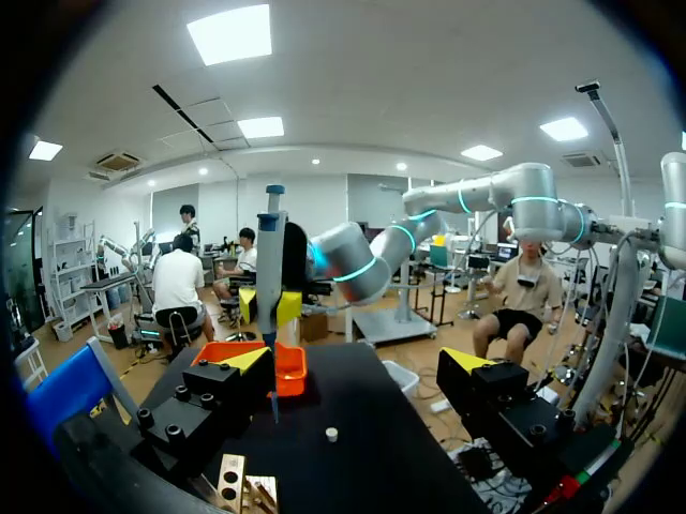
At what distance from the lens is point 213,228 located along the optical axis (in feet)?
15.37

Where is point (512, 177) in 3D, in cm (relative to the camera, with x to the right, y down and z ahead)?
(36.0, -20.5, 39.2)

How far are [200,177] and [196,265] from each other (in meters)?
4.00

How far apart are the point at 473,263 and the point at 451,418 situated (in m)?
2.32

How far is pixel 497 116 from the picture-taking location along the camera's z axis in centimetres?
194.7

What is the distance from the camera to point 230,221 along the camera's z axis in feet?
15.69

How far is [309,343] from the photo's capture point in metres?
2.27

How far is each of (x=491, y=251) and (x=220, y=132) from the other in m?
5.34

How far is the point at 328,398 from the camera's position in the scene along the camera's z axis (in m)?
0.48

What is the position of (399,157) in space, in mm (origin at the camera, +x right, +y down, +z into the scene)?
(878, -2128, 3979)

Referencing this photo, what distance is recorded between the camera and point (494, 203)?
467 mm

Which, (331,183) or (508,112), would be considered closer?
(508,112)

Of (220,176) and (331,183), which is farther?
(331,183)

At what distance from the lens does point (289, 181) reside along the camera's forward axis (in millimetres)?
4924

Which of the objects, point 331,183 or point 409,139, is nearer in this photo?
point 409,139

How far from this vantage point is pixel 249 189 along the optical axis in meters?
4.69

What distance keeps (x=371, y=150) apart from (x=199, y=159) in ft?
10.03

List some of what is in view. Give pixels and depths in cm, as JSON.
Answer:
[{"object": "pipette", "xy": [270, 273], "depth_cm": 19.3}]
